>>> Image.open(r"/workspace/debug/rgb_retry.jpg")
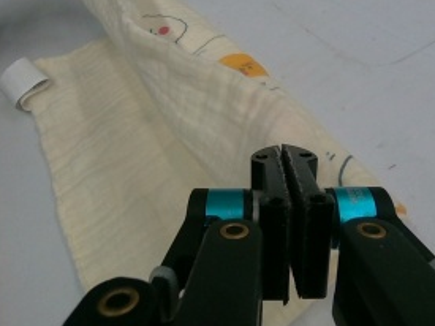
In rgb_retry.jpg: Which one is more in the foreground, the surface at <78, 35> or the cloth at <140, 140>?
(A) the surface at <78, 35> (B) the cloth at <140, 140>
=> (B)
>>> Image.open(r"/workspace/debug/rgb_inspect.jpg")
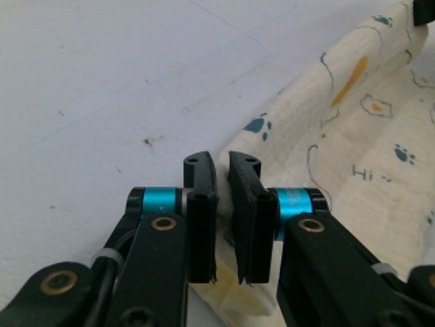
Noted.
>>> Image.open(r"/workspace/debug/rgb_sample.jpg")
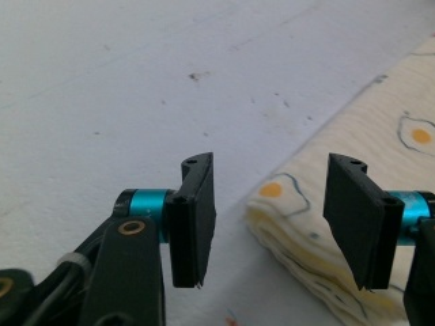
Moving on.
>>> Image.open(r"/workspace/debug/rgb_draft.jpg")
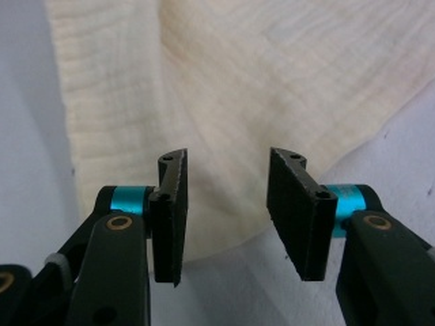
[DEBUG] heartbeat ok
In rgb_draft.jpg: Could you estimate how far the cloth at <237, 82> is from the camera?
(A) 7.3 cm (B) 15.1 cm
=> (B)
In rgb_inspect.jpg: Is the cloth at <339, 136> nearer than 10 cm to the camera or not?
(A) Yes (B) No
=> (B)
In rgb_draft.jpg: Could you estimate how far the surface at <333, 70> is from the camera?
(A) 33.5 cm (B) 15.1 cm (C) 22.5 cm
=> (B)
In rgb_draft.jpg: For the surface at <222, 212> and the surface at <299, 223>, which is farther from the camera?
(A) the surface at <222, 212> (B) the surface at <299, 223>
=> (A)
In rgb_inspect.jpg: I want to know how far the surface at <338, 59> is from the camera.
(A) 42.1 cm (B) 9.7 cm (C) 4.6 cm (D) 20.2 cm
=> (D)
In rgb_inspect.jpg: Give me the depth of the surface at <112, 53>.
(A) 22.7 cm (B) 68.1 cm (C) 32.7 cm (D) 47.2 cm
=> (A)
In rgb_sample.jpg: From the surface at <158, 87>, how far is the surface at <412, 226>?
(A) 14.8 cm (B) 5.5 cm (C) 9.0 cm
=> (A)
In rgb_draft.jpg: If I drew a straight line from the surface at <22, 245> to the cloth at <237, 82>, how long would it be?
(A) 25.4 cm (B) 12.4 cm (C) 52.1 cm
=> (B)
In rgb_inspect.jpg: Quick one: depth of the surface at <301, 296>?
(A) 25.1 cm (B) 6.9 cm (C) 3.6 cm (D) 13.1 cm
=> (B)
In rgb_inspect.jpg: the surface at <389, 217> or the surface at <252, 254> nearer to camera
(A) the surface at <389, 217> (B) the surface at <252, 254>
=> (B)
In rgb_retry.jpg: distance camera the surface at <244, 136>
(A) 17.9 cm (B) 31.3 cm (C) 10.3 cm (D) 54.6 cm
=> (A)
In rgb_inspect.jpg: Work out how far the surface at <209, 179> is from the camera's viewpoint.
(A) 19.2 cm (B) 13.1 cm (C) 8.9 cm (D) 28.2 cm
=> (C)
